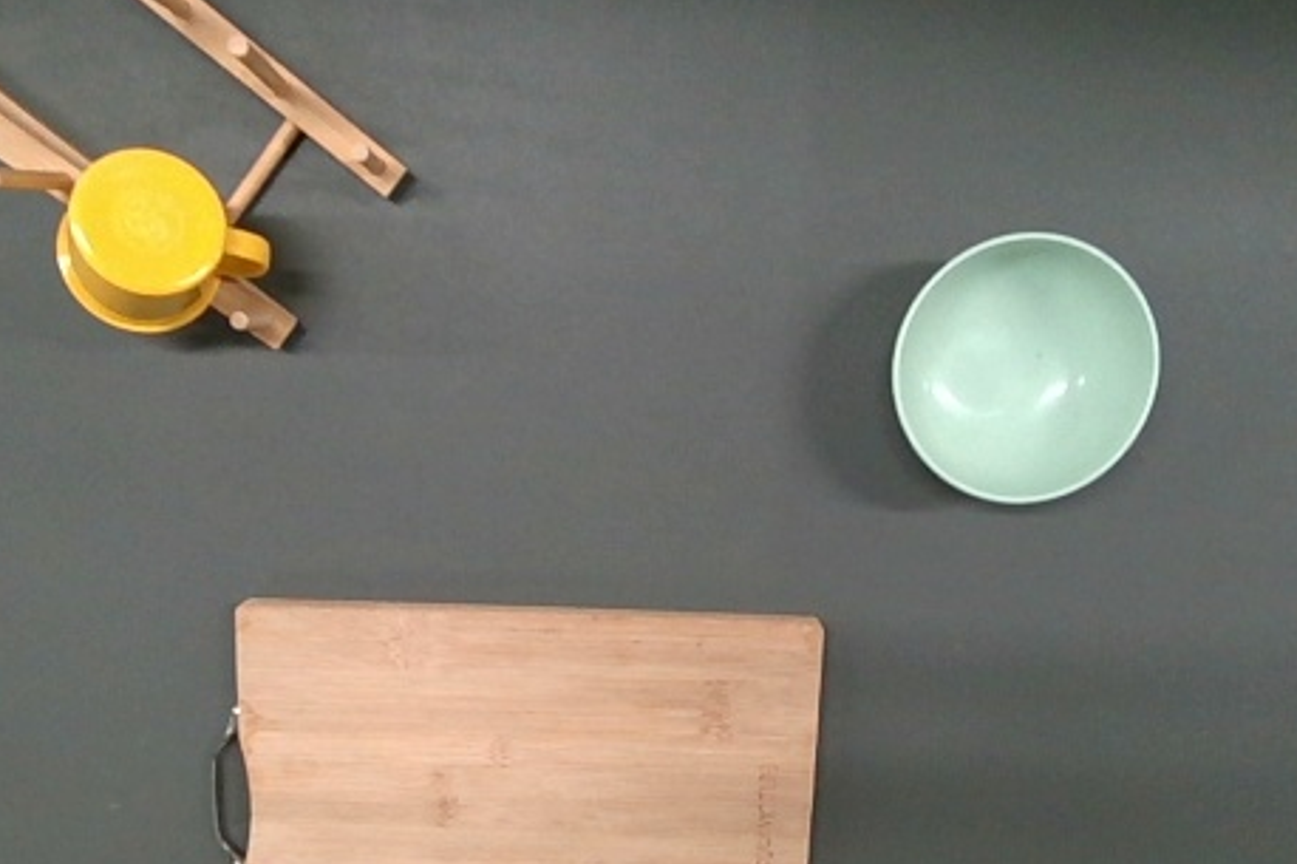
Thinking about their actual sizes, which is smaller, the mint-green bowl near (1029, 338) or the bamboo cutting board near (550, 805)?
mint-green bowl

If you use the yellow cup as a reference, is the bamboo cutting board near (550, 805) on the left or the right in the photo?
right

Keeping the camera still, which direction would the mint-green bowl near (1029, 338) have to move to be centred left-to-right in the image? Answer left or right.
left

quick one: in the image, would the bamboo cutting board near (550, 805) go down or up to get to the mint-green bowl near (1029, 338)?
up

